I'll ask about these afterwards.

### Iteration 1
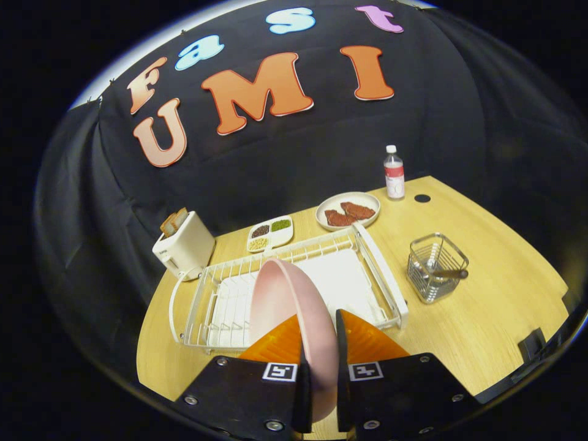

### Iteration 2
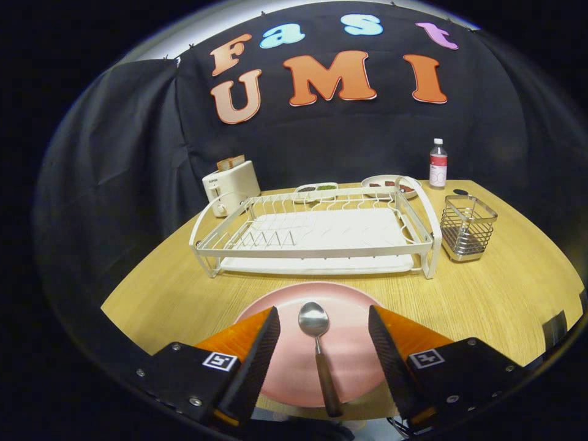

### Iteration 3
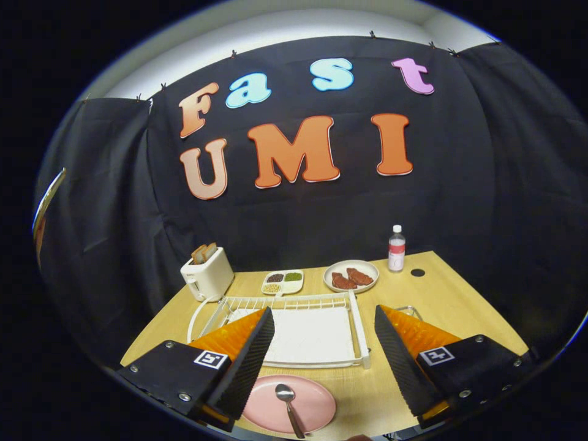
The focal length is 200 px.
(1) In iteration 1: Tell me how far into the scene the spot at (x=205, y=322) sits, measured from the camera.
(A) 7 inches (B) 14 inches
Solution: (B)
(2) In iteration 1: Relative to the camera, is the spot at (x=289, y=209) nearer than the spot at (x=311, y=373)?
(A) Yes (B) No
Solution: (B)
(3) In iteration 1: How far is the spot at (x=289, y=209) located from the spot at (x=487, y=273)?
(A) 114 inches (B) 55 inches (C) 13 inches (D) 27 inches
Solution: (D)
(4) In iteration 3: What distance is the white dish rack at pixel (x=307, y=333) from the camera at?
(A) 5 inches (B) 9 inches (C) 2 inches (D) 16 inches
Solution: (D)
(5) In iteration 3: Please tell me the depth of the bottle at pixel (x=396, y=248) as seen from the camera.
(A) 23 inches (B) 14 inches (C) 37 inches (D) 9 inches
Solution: (A)
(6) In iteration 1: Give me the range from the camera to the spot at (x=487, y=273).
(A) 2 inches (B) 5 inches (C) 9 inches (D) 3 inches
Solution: (C)
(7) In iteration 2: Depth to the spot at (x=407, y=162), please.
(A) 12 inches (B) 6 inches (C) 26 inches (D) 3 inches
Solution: (C)
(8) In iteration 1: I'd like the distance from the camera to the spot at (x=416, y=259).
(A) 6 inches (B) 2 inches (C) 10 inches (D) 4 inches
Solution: (C)
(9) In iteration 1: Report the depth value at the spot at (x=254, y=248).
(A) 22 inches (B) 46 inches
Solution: (A)
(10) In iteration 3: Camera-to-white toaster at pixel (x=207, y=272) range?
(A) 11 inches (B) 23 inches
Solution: (B)
